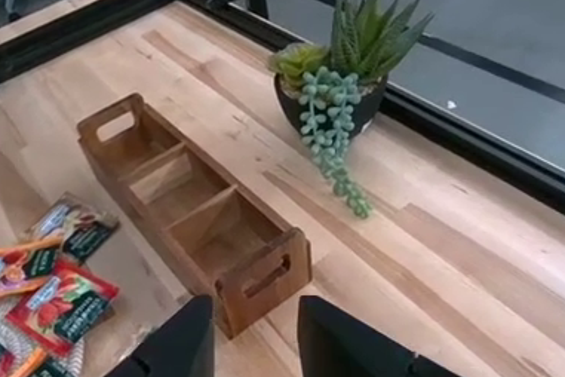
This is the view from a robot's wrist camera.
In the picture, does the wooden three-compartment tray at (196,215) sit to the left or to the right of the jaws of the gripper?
left
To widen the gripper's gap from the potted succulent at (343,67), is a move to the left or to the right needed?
left
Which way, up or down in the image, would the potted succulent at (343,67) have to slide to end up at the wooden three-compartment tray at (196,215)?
down
